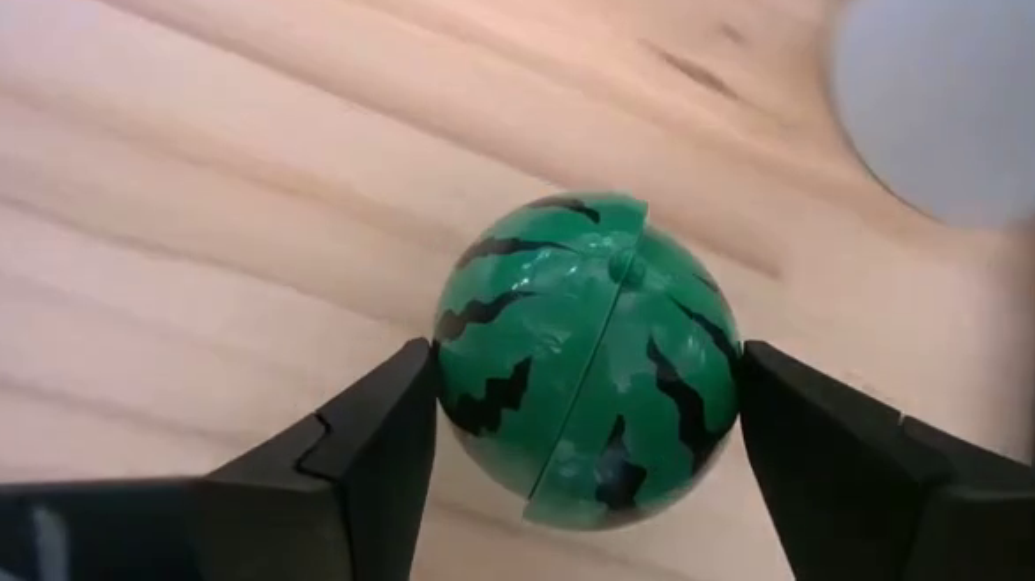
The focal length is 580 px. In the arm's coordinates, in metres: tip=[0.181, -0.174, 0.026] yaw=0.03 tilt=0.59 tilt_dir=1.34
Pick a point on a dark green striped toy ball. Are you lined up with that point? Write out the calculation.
Dark green striped toy ball: pixel (589, 345)
Going straight down, the gripper lands at: (602, 366)
Error right in the picture ≈ -0.007 m
Error up in the picture ≈ 0.002 m
Picture right, in the arm's axes = (cos(yaw), sin(yaw)) = (cos(0.03), sin(0.03)) = (1.000, 0.030)
Picture up, in the arm's axes = (-sin(yaw), cos(yaw)) = (-0.030, 1.000)
Move = error right × picture right + error up × picture up = -0.007 × (1.000, 0.030) + 0.002 × (-0.030, 1.000) = (-0.007, 0.002) m
Target = tip + move = (0.181, -0.174) + (-0.007, 0.002) = (0.174, -0.172) m
Length of the move = √((-0.007)² + 0.002²) = 0.007 m
Lined up (within 0.02 m)? 0.007 < 0.02, so yes
